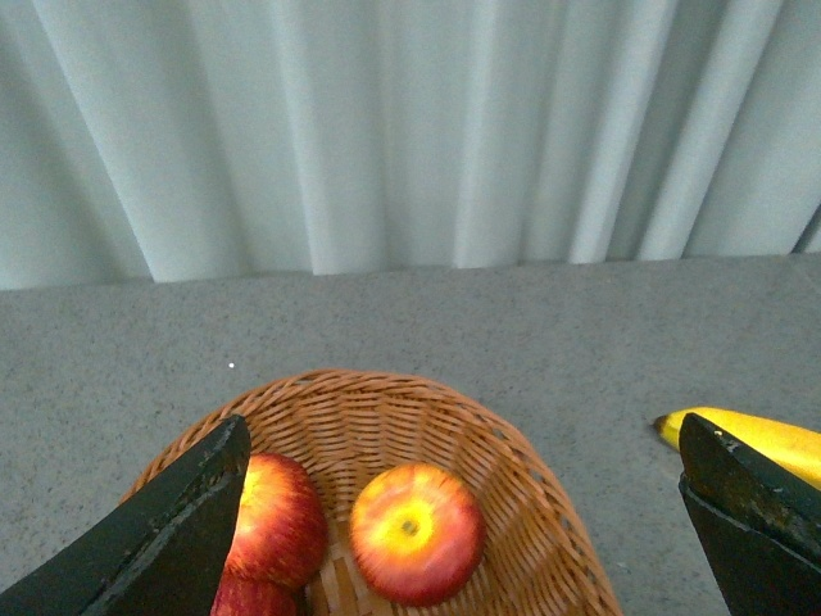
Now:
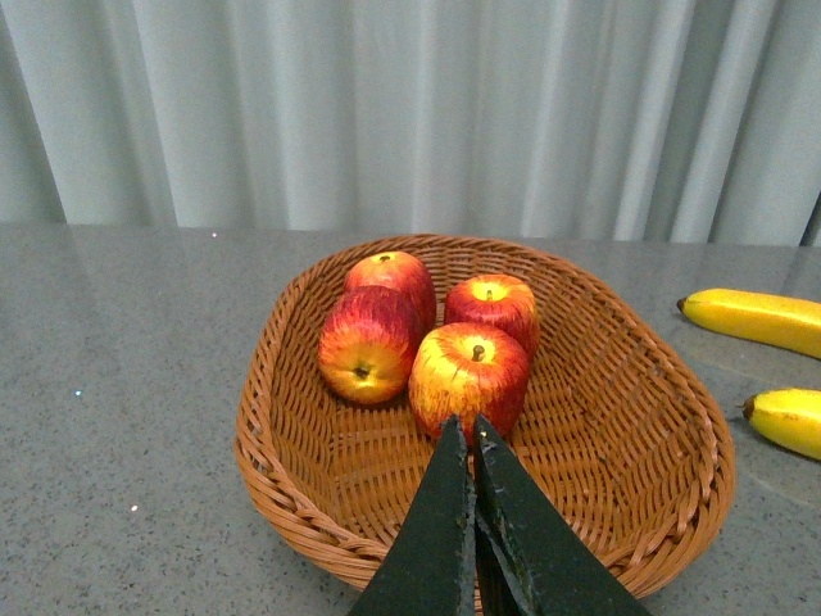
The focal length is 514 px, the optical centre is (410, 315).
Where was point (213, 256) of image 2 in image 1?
[44, 356]
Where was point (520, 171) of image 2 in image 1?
[449, 188]
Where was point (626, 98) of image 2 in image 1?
[587, 87]
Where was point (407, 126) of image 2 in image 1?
[287, 145]
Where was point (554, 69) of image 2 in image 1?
[486, 60]
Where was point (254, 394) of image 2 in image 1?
out of view
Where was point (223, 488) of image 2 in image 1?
out of view
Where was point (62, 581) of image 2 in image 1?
out of view
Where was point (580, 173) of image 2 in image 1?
[527, 184]
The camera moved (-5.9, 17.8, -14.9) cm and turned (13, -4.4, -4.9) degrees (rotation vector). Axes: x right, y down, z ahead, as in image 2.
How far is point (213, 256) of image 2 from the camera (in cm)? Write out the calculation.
Match in image 1: (44, 356)
Lens distortion: small
Without the rotation = (44, 356) rotated by (-13, 4.4, 4.9) degrees = (82, 442)
Parallax in y = 442 - 256 = 186 px
Pixels from centre = 442 - 315 = 127 px
Depth = (focal length × move down - pixels from centre × move ahead) / parallax = (514 × 17.8 - 127 × (-14.9)) / 186 = (9149.2 - (-1892.3)) / 186 = 11041.5 / 186 = 59.4 cm
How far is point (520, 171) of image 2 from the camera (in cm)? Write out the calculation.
Match in image 1: (449, 188)
Lens distortion: small
Without the rotation = (449, 188) rotated by (-13, 4.4, 4.9) degrees = (493, 312)
Parallax in y = 312 - 171 = 141 px
Pixels from centre = 312 - 315 = -3 px
Depth = (focal length × move down - pixels from centre × move ahead) / parallax = (514 × 17.8 - (-3) × (-14.9)) / 141 = (9149.2 - 44.7) / 141 = 9104.5 / 141 = 64.6 cm
